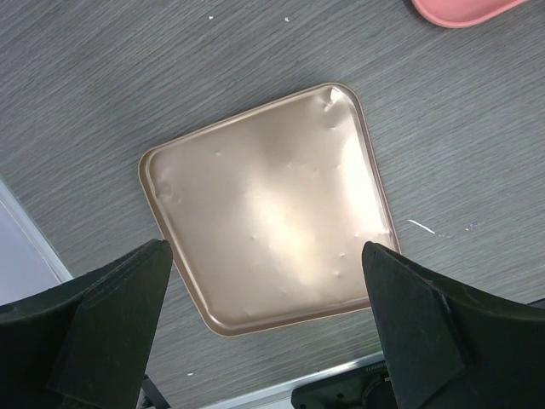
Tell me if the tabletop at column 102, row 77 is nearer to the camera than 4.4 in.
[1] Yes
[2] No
[2] No
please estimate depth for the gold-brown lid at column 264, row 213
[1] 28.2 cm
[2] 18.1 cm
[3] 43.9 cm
[1] 28.2 cm
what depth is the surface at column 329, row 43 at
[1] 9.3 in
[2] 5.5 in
[1] 9.3 in
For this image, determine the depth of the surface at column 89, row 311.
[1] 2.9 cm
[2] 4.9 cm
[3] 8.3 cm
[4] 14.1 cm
[3] 8.3 cm
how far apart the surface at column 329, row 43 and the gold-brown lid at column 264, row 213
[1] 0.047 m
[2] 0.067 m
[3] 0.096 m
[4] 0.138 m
[4] 0.138 m
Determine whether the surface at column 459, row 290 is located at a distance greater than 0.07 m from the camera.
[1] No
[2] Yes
[2] Yes
